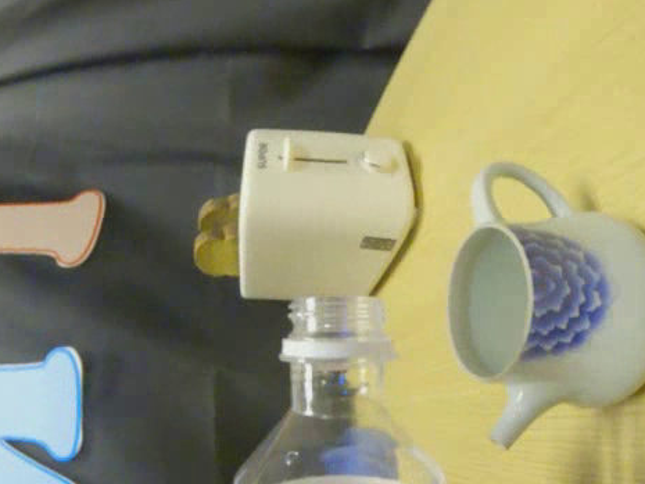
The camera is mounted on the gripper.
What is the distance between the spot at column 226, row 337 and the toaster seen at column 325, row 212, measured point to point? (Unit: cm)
About 26.6 centimeters.
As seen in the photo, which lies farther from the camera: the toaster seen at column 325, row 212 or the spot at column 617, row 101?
The toaster seen at column 325, row 212.
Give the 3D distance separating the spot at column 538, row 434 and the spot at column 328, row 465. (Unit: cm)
About 15.8 centimeters.
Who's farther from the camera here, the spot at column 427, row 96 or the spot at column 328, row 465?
The spot at column 427, row 96.
